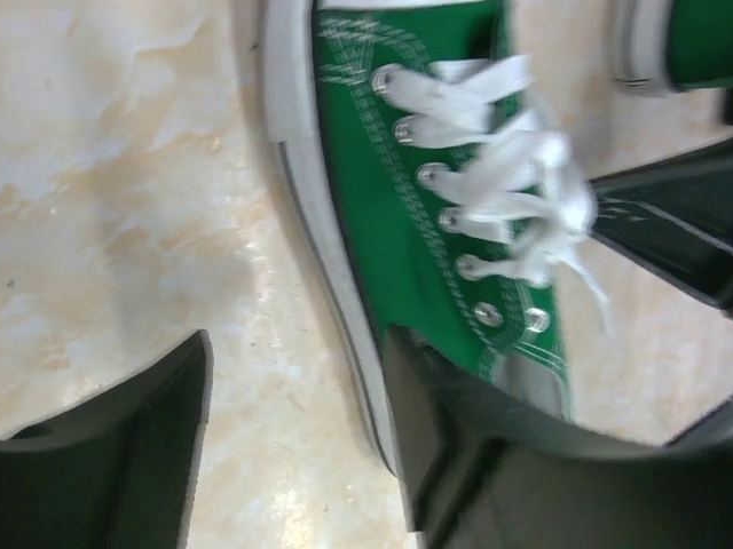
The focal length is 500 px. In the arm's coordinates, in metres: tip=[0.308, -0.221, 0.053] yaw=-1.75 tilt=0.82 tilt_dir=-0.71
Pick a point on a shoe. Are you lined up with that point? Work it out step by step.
Shoe: pixel (446, 200)
Going straight down, the gripper lands at: (249, 307)
Offset right in the image ≈ 0.054 m
Offset up in the image ≈ 0.040 m
Image right, in the arm's axes = (cos(yaw), sin(yaw)) = (cos(-1.75), sin(-1.75)) = (-0.178, -0.984)
Image up, in the arm's axes = (-sin(yaw), cos(yaw)) = (0.984, -0.178)
Move = offset right · image right + offset up · image up = 0.054 · (-0.178, -0.984) + 0.040 · (0.984, -0.178) = (0.030, -0.060) m
New position = tip + move = (0.308, -0.221) + (0.030, -0.060) = (0.338, -0.281) m
Length of the move = √(0.030² + (-0.060)²) = 0.067 m
Lined up (within 0.02 m)? 0.067 ≥ 0.02, so no
